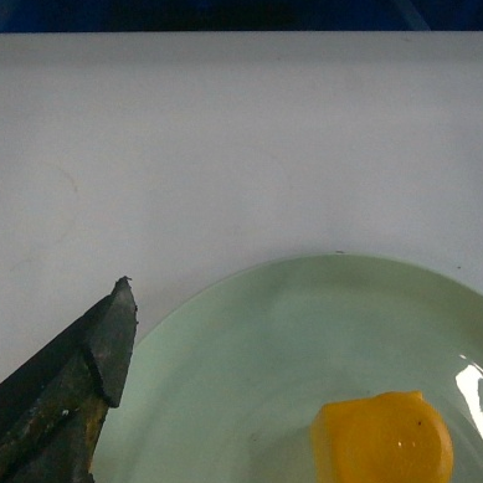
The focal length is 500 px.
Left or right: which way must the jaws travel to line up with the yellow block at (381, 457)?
right
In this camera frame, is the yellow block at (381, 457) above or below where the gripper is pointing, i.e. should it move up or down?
down
